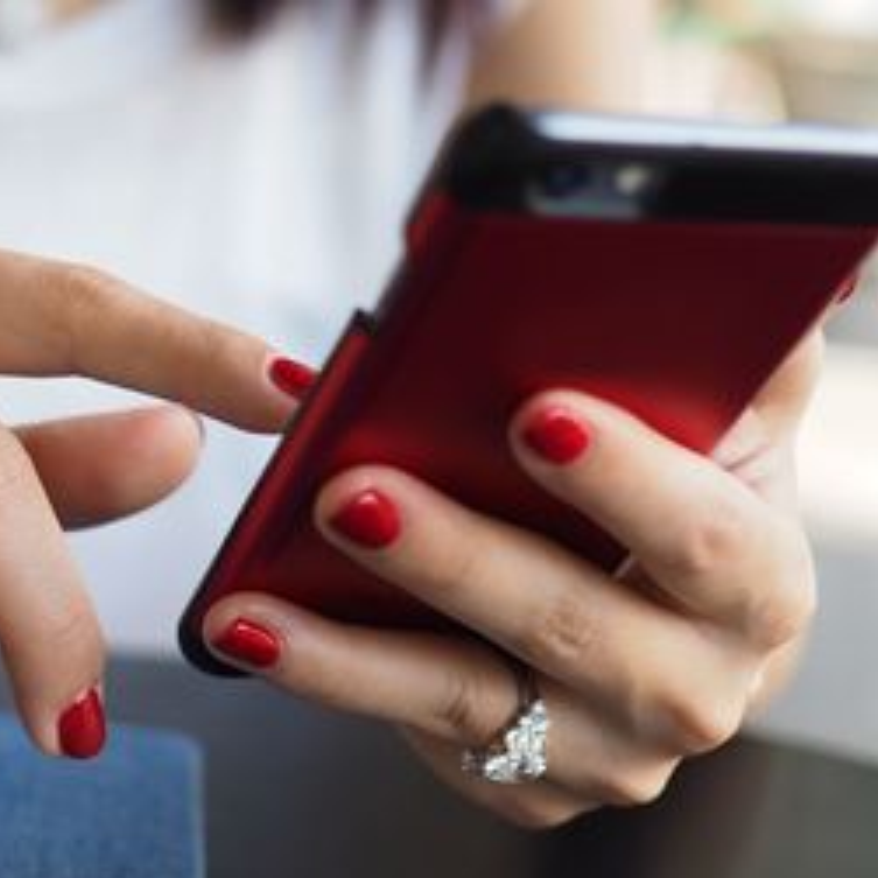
Prompt: How far does the camera sit from the diamond ring at (515, 739), in cm?
Response: 47.1

